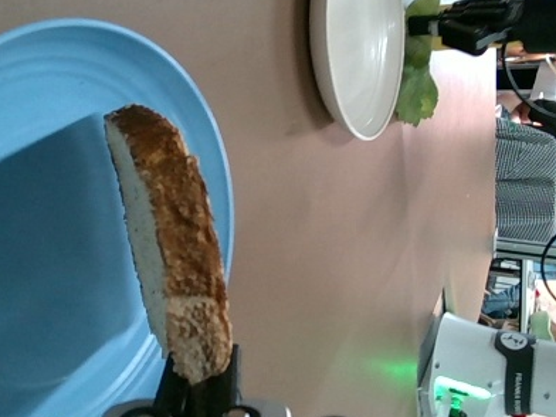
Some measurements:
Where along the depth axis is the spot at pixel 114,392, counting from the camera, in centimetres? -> 26.3 centimetres
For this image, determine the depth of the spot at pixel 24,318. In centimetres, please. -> 22.1 centimetres
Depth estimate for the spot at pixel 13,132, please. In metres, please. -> 0.209 metres
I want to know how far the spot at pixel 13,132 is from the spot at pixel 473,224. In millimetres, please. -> 1157 millimetres
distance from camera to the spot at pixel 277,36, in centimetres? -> 39.8 centimetres
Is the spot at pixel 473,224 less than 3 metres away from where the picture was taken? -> yes
